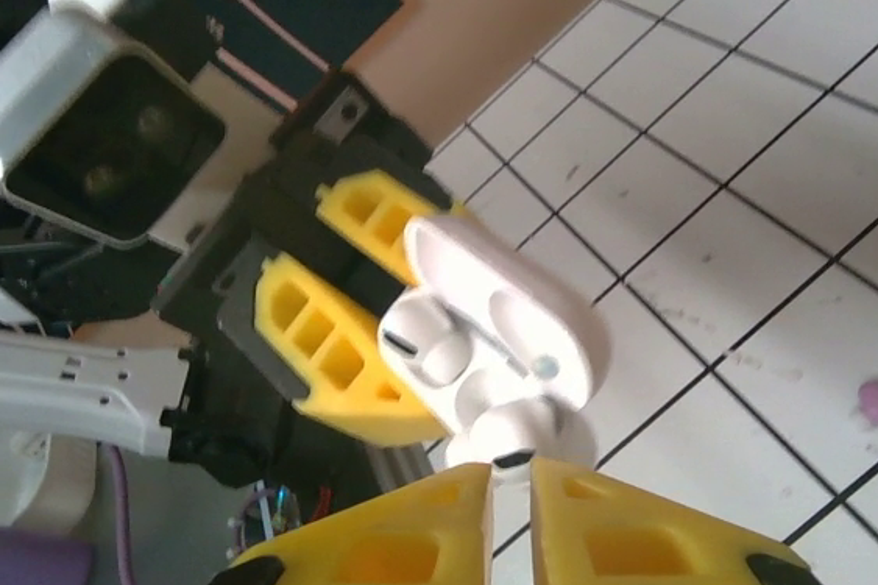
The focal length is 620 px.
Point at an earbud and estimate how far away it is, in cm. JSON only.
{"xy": [424, 336], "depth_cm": 13.6}
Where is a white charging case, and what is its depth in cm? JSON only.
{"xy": [538, 356], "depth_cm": 12.2}
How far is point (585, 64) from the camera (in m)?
0.612
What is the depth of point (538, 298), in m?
0.115
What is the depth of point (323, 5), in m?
0.626
